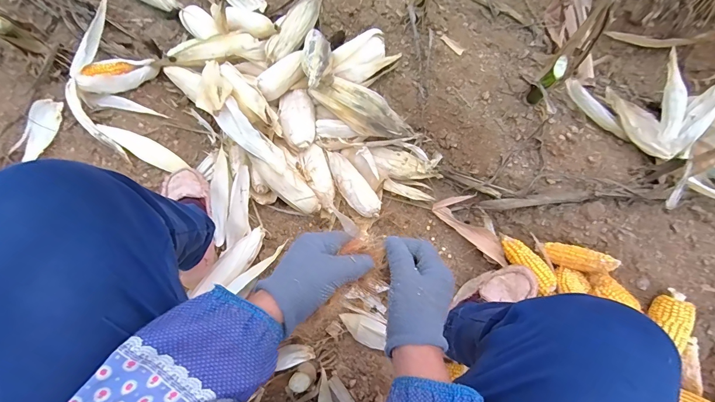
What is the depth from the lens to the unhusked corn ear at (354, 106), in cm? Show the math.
Opposite edges: (327, 75), (402, 137)
Real span parallel to the image plane: about 20.4 cm
Span in pixels = sqrt((402 - 327)^2 + (137 - 75)^2) = 97 px
Focal length: about 350 px
Distance from the camera = focal length * real span / span in pixels = 350 * 20.4 / 97 = 73.6 cm
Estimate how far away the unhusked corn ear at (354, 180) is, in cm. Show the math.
Opposite edges: (326, 151), (377, 216)
Real span parallel to the image plane: about 18.0 cm
Span in pixels = sqrt((377 - 326)^2 + (216 - 151)^2) = 83 px
Distance from the camera = focal length * real span / span in pixels = 350 * 18.0 / 83 = 75.9 cm
